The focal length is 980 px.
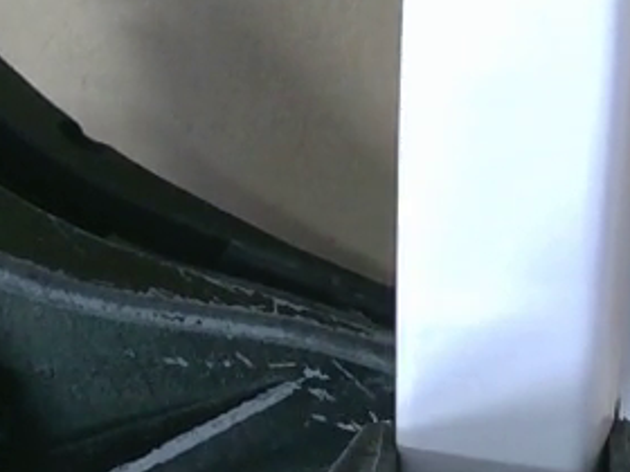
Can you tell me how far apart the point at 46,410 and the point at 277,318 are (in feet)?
0.12

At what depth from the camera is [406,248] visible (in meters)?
0.12

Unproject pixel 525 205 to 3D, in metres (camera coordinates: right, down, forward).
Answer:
(0.025, -0.004, 0.114)

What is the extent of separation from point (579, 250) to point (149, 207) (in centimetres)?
8.1

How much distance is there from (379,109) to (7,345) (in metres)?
0.07

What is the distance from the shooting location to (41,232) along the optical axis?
141 millimetres

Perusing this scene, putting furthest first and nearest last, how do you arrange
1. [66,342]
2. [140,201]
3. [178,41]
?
[178,41] → [140,201] → [66,342]

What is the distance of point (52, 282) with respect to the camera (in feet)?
0.45

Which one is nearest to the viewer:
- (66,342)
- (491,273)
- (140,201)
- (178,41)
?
(491,273)

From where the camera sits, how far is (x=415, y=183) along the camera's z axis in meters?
0.12

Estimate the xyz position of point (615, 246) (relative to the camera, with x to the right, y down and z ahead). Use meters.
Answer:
(0.036, 0.001, 0.112)

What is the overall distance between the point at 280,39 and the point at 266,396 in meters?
0.07

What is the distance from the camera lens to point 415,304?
12.3 centimetres

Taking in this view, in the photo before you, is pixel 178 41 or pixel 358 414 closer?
pixel 358 414

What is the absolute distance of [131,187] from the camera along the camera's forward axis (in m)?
0.17

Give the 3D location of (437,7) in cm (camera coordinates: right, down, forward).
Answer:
(1.4, -2.6, 11.3)

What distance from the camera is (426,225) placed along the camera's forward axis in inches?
4.71

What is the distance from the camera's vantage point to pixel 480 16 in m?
0.11

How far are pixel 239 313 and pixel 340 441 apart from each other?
27 mm

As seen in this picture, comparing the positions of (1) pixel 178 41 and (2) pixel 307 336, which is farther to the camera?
(1) pixel 178 41

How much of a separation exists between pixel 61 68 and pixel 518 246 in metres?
0.14

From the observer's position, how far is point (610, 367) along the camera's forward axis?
11.9 cm

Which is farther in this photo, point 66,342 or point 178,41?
point 178,41
